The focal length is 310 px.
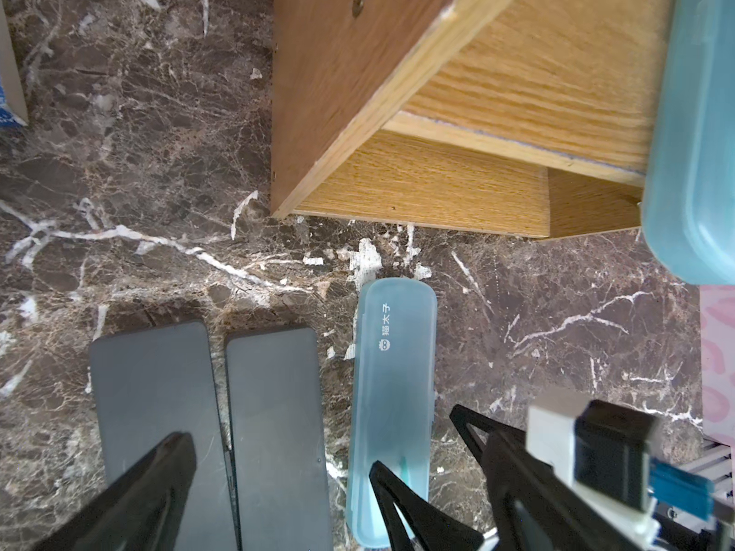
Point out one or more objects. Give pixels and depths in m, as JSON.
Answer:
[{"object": "black cases", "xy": [154, 381], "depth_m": 0.185}]

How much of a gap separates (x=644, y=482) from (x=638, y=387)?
43.3 centimetres

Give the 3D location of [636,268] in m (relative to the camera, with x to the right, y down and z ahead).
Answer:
(0.389, -0.010, 0.492)

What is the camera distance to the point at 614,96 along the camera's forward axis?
157mm

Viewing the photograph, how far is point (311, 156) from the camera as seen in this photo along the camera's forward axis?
0.478 ft

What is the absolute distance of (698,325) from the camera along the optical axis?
22.52 inches

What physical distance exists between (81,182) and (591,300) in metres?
0.556

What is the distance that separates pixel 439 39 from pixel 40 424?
0.937 ft

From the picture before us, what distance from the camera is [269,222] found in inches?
9.73

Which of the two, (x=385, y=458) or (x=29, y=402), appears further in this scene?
(x=385, y=458)

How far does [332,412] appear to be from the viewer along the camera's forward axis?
270 millimetres

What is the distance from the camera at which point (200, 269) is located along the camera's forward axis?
223 millimetres

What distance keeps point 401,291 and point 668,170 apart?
0.176 metres

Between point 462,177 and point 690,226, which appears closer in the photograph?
point 690,226

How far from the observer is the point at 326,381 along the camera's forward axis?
0.879 ft

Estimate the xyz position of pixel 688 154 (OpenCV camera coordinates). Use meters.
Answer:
(0.143, -0.051, 0.154)

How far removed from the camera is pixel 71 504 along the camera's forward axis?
183 millimetres
